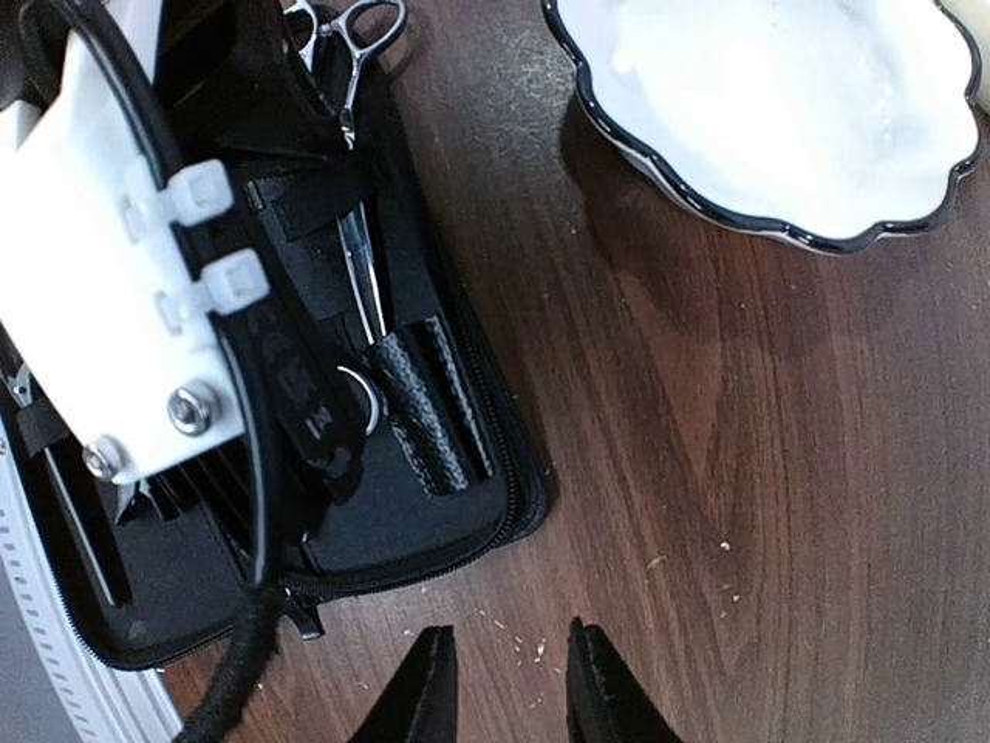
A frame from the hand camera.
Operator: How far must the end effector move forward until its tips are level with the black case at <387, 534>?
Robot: About 70 mm.
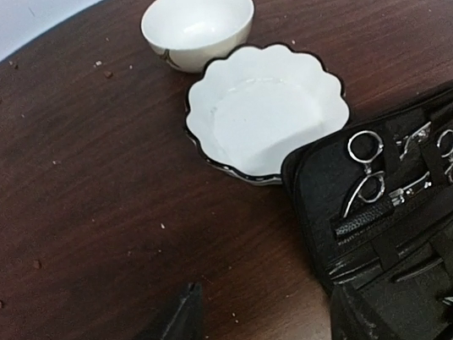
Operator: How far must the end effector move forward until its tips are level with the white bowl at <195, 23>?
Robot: About 276 mm.
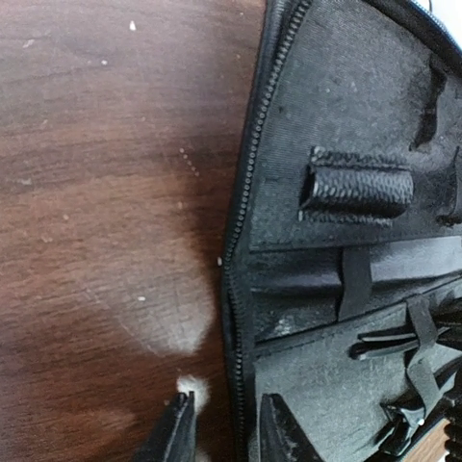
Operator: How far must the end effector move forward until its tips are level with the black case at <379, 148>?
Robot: About 49 mm.
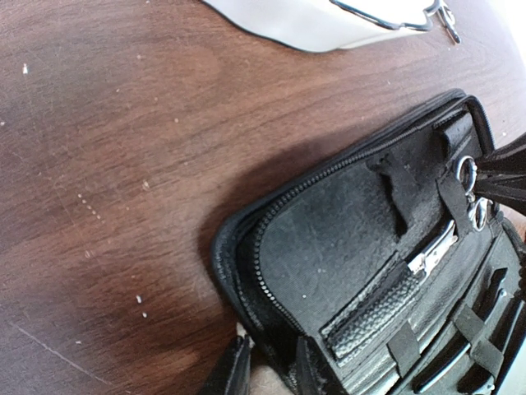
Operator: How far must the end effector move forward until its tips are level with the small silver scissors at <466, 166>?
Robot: About 82 mm.
